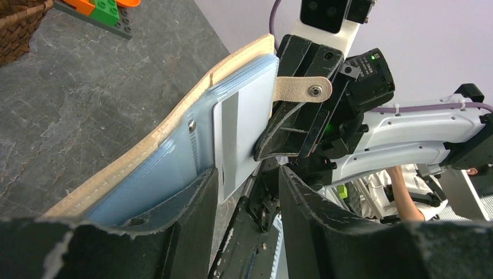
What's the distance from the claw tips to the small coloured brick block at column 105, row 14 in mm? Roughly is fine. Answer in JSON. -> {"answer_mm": 326}
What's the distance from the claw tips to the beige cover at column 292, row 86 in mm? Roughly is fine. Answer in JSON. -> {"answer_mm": 79}
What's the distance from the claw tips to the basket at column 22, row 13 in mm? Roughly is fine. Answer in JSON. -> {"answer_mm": 212}
